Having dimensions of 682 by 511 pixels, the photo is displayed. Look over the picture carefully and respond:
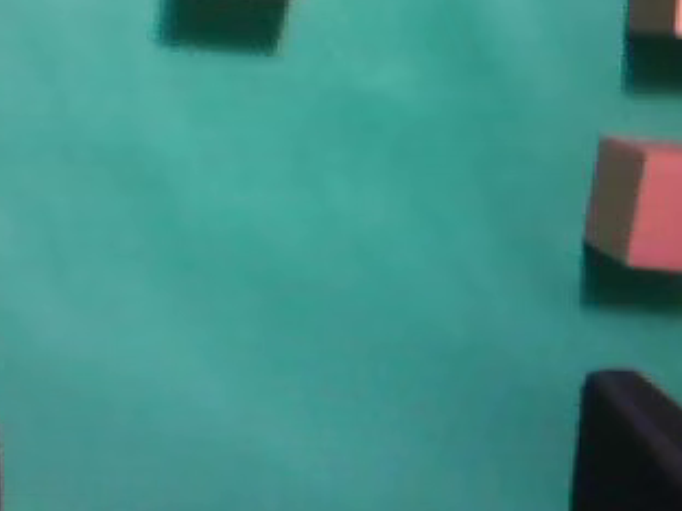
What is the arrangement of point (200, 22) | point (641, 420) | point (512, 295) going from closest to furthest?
point (641, 420), point (200, 22), point (512, 295)

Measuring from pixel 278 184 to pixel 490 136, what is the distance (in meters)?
0.058

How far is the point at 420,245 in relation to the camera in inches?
11.44

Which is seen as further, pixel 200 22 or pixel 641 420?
pixel 200 22

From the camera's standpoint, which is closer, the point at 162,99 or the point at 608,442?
the point at 608,442

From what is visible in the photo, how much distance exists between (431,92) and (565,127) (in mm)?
37

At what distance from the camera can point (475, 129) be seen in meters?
0.285

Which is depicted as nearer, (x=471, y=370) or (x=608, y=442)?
(x=608, y=442)

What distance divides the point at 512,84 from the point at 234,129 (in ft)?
0.244

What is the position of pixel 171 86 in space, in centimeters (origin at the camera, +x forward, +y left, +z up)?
(27.1, 4.4, 4.3)

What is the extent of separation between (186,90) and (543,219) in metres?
0.102

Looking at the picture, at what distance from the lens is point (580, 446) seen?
12.0cm

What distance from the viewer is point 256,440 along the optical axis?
0.298 meters

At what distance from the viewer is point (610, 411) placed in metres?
0.110

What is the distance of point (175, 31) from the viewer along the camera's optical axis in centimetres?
26.8

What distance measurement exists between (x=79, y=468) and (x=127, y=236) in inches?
2.53

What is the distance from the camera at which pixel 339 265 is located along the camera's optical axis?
28.9 cm

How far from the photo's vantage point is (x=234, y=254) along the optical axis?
0.934 feet

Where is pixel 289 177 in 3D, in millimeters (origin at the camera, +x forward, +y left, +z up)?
(282, 13, 20)

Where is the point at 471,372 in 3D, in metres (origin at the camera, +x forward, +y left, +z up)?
(0.301, -0.035, -0.031)

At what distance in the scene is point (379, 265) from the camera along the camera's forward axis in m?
0.291

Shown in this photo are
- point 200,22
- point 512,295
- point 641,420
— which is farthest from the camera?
point 512,295
